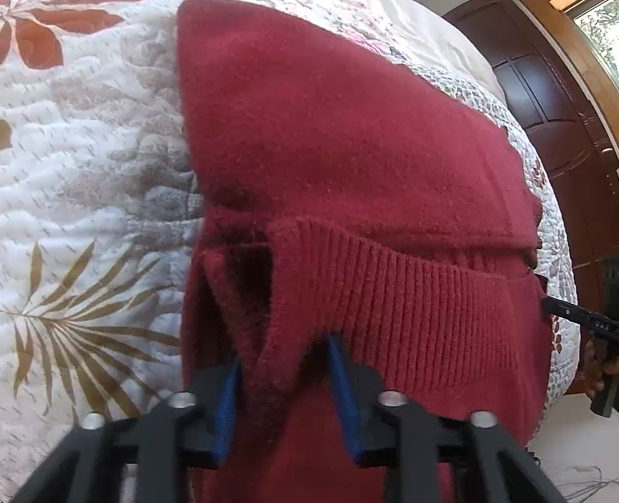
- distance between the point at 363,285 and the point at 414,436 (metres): 0.087
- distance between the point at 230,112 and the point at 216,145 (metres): 0.019
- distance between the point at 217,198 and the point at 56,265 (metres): 0.086
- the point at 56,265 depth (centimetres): 10.7
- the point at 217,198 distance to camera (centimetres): 14.3
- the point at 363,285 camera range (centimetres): 14.5
